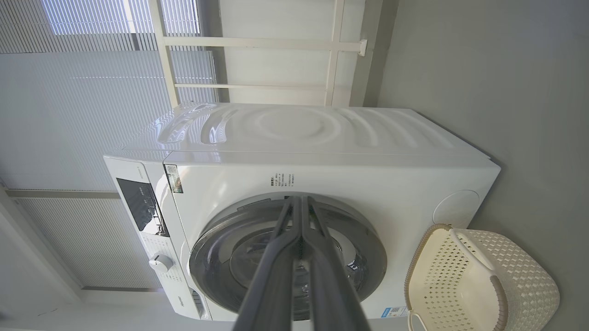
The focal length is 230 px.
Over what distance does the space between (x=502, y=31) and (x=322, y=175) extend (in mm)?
513

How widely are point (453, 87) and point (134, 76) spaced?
4.374ft

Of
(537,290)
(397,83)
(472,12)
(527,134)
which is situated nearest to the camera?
(537,290)

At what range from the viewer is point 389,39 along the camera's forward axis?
102.4 centimetres

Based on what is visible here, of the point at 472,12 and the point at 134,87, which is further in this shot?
the point at 134,87

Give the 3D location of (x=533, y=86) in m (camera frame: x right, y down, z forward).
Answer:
(0.457, -0.150, 0.412)

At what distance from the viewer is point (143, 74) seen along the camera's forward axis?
1.084 metres

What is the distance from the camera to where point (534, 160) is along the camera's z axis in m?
0.410

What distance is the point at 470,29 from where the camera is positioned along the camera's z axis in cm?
56.4

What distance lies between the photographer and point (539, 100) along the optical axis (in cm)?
40.3

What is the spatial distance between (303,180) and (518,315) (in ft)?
1.203

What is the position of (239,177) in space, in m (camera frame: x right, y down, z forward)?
(-0.101, 0.023, 0.421)

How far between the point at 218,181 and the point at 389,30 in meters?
1.039

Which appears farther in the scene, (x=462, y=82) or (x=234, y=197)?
(x=462, y=82)

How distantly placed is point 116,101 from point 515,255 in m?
1.559

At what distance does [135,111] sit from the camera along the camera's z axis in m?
1.164

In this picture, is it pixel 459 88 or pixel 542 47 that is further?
pixel 459 88

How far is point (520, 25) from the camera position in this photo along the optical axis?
0.429 m

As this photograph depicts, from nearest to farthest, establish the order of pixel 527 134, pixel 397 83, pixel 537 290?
1. pixel 537 290
2. pixel 527 134
3. pixel 397 83

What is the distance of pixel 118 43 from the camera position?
1022mm

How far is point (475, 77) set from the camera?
0.558m

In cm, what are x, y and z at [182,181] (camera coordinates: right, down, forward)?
(-20.9, 3.2, 42.3)

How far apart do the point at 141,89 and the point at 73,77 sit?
34.7 cm
